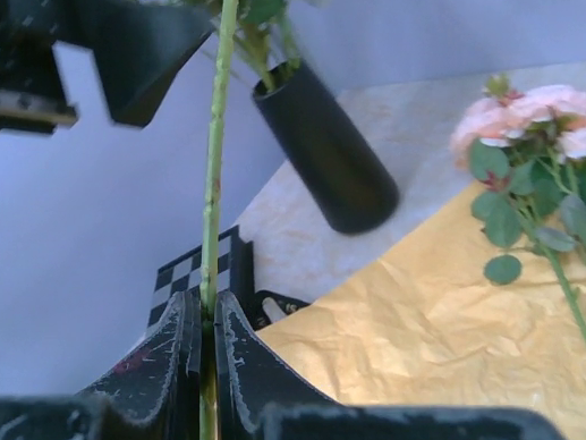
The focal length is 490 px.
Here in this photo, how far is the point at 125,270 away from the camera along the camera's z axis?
75.5 centimetres

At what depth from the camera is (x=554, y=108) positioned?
0.478m

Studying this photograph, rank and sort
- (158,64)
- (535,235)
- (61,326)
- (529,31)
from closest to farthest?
1. (158,64)
2. (535,235)
3. (529,31)
4. (61,326)

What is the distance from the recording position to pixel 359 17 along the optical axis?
0.781 metres

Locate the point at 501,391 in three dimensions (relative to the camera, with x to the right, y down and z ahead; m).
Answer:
(0.159, 0.133, 0.400)

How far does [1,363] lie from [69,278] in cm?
15.5

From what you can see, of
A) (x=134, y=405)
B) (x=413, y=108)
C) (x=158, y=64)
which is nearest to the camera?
(x=134, y=405)

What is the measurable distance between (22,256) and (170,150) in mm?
280

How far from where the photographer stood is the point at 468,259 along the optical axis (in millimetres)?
511

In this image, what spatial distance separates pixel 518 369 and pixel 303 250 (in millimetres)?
313

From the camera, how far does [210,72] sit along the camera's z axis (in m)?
0.805

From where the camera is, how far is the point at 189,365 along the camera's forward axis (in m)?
0.089

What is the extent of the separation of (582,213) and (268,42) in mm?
326

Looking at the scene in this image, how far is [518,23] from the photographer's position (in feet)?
2.131

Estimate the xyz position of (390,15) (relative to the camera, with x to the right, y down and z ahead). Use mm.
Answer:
(138, -297, 747)

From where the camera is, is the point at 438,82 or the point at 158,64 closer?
the point at 158,64

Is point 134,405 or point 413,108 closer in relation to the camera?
point 134,405

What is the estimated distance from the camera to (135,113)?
0.245 meters

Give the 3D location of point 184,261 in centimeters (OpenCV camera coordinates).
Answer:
(-16.7, 6.3, 73.5)

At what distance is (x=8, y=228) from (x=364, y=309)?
49.1cm

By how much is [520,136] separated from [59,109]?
431mm

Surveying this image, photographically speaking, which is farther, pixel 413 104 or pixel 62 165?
pixel 413 104

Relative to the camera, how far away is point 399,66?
812 millimetres
